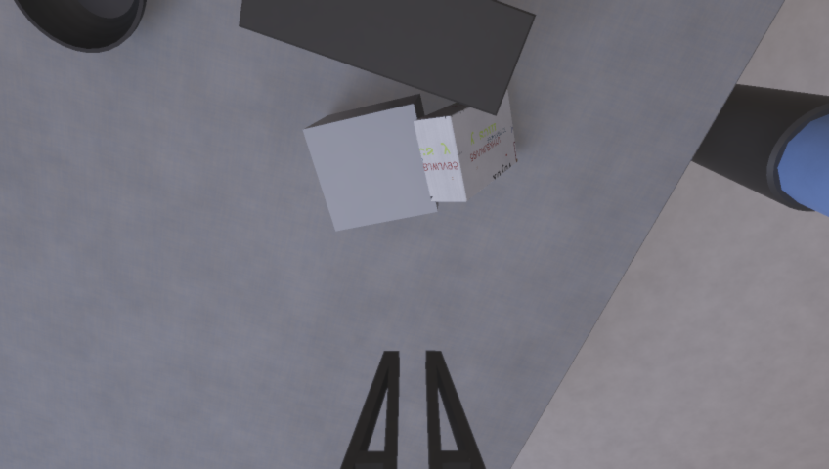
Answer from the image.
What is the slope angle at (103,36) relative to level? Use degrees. 53
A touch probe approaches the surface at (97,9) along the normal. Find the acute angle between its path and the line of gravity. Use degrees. 1
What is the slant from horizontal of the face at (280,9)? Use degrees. 0
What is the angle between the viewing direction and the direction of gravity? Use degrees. 24
